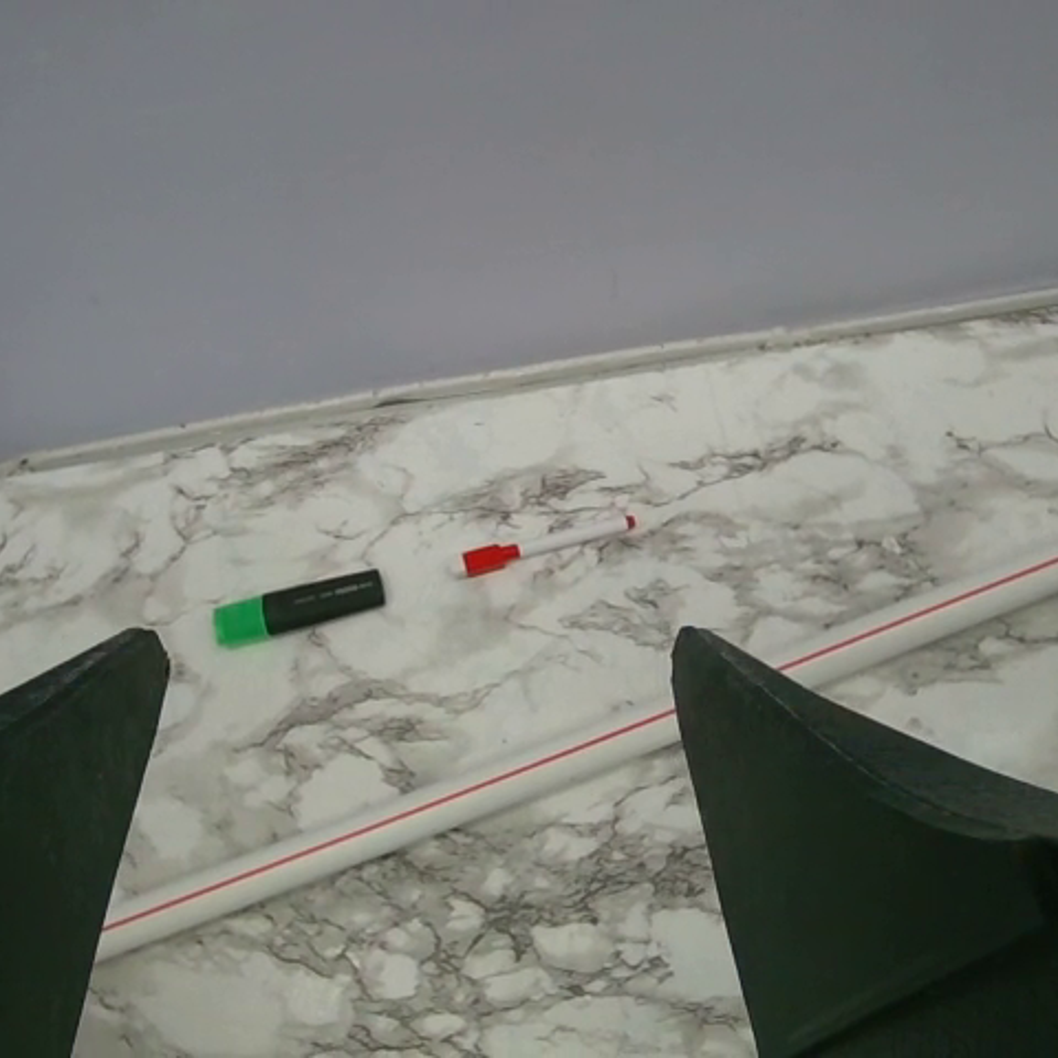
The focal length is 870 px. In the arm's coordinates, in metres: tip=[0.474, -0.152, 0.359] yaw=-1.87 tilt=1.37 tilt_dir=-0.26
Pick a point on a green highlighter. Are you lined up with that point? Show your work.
Green highlighter: at (256, 618)
Going straight down, the gripper lands at: (550, 883)
Error right in the picture ≈ -0.168 m
Error up in the picture ≈ 0.150 m
Picture right, in the arm's axes = (cos(yaw), sin(yaw)) = (cos(-1.87), sin(-1.87)) = (-0.295, -0.956)
Picture up, in the arm's axes = (-sin(yaw), cos(yaw)) = (0.956, -0.295)
Move = error right × picture right + error up × picture up = -0.168 × (-0.295, -0.956) + 0.150 × (0.956, -0.295) = (0.193, 0.116) m
New position = tip + move = (0.474, -0.152) + (0.193, 0.116) = (0.667, -0.036) m
Length of the move = √(0.193² + 0.116²) = 0.225 m
Lined up (within 0.02 m)? 0.225 ≥ 0.02, so no
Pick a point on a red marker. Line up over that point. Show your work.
Red marker: at (497, 556)
Going straight down, the gripper lands at: (550, 883)
Error right in the picture ≈ -0.022 m
Error up in the picture ≈ 0.183 m
Picture right, in the arm's axes = (cos(yaw), sin(yaw)) = (cos(-1.87), sin(-1.87)) = (-0.295, -0.956)
Picture up, in the arm's axes = (-sin(yaw), cos(yaw)) = (0.956, -0.295)
Move = error right × picture right + error up × picture up = -0.022 × (-0.295, -0.956) + 0.183 × (0.956, -0.295) = (0.181, -0.033) m
New position = tip + move = (0.474, -0.152) + (0.181, -0.033) = (0.655, -0.185) m
Length of the move = √(0.181² + (-0.033)²) = 0.184 m
Lined up to begin with (within 0.02 m)? 0.184 ≥ 0.02, so no
